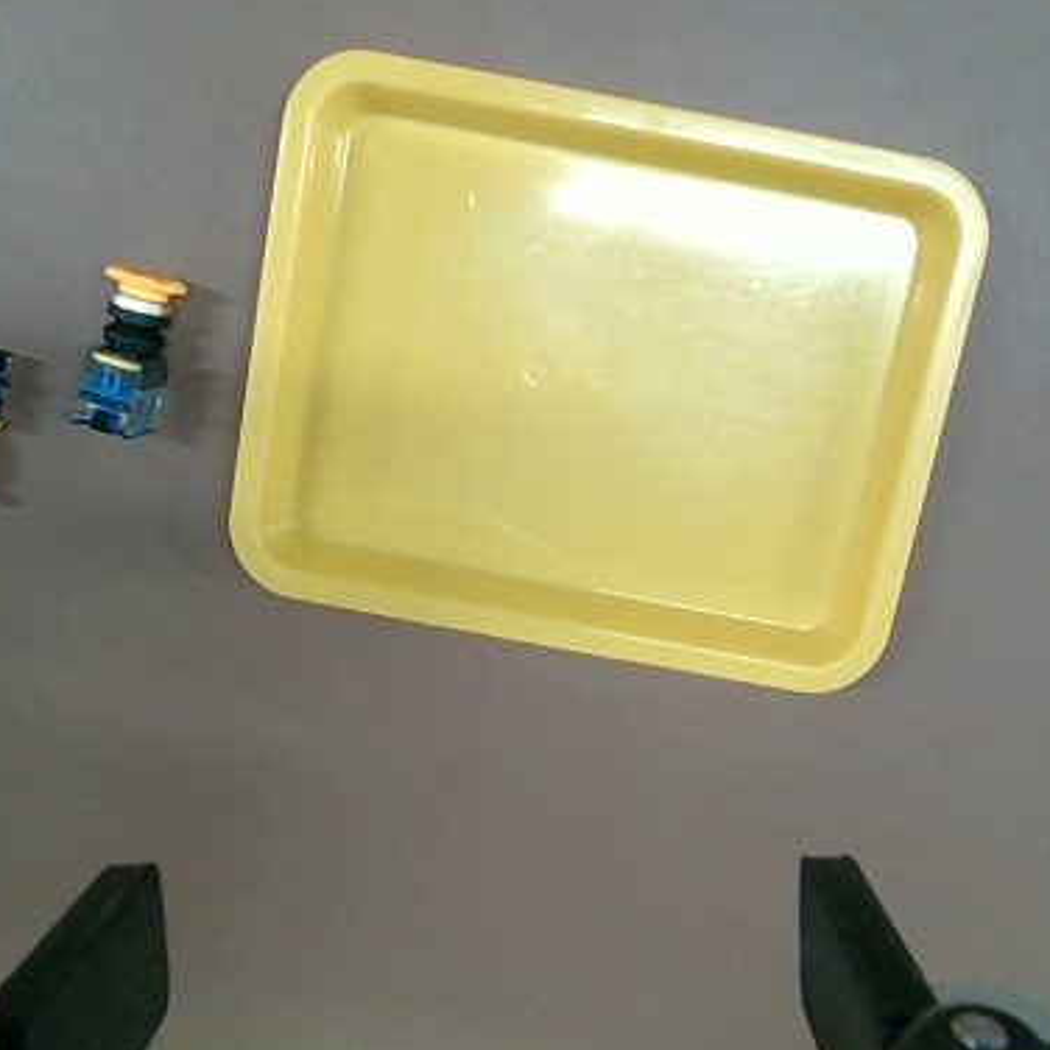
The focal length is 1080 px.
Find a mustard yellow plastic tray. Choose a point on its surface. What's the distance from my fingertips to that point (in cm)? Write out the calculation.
Where the fingertips would meet: at (482, 878), depth ≈ 16.4 cm
Mustard yellow plastic tray: at (618, 370), depth ≈ 54.1 cm
Ahead = object depth - fingertip depth = 54.1 - 16.4 = 37.7 cm
Right of the fingertips ≈ 4.3 cm
Down from the fingertips ≈ -11.7 cm
Straight-line distance = √(ahead² + right² + down²) = √(37.7² + 4.3² + (-11.7)²) = 39.7 cm
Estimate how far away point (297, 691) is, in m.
0.58
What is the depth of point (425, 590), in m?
0.54
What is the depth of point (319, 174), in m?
0.51
